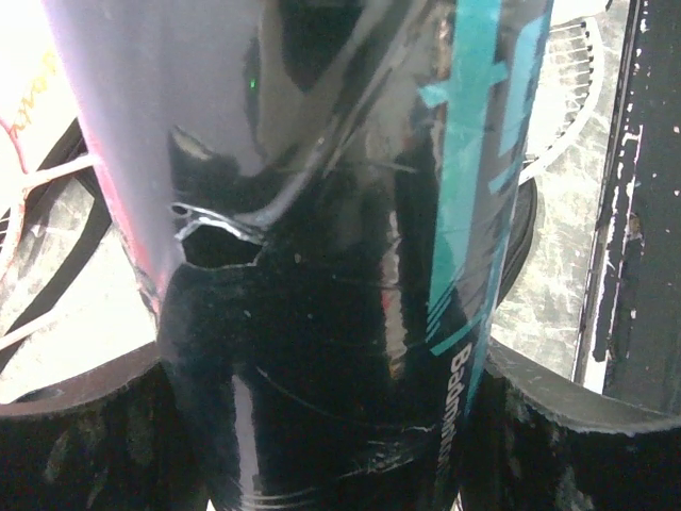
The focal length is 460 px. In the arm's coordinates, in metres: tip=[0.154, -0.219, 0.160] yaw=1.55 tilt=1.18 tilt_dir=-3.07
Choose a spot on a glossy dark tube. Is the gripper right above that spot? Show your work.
Glossy dark tube: pixel (304, 125)
Spot straight below the gripper: (339, 312)
Offset right in the image ≈ 0.021 m, ignoring height (the point only appears left of the landing spot because of the viewpoint)
Offset up in the image ≈ 0.004 m
Image right, in the arm's axes = (cos(yaw), sin(yaw)) = (cos(1.55), sin(1.55)) = (0.021, 1.000)
Image up, in the arm's axes = (-sin(yaw), cos(yaw)) = (-1.000, 0.021)
Move = offset right · image right + offset up · image up = 0.021 · (0.021, 1.000) + 0.004 · (-1.000, 0.021) = (-0.004, 0.021) m
New position = tip + move = (0.154, -0.219) + (-0.004, 0.021) = (0.150, -0.198) m
Distance to move = √((-0.004)² + 0.021²) = 0.021 m
Lined up (within 0.02 m)? 0.021 ≥ 0.02, so no
